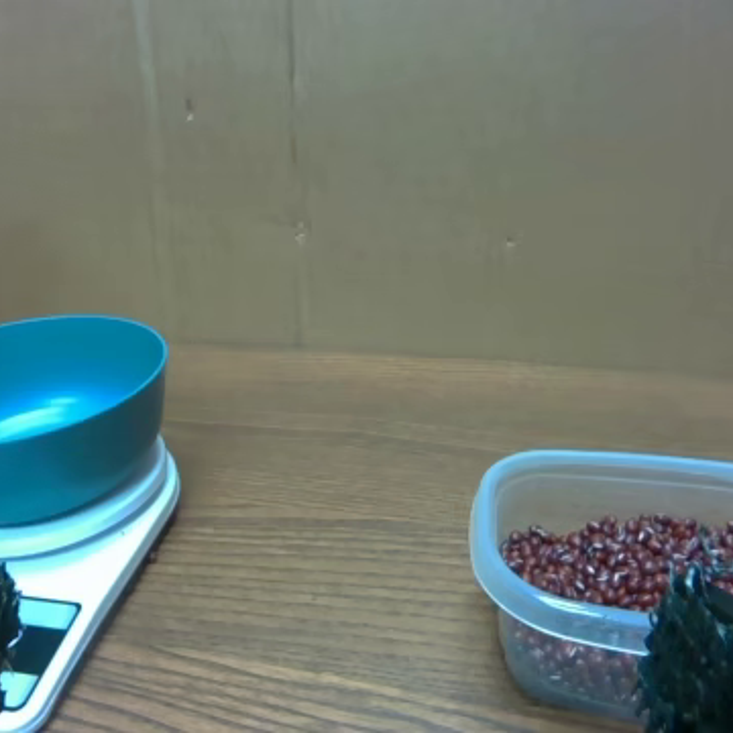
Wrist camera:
Answer: to be horizontally centred in the photo, the blue bowl seen at [7, 420] moves right.
The sideways direction that takes the gripper away from the white scale seen at [74, 556] is right.
Toward the blue bowl seen at [7, 420], the white scale seen at [74, 556] must move in the image in this vertical direction: up.
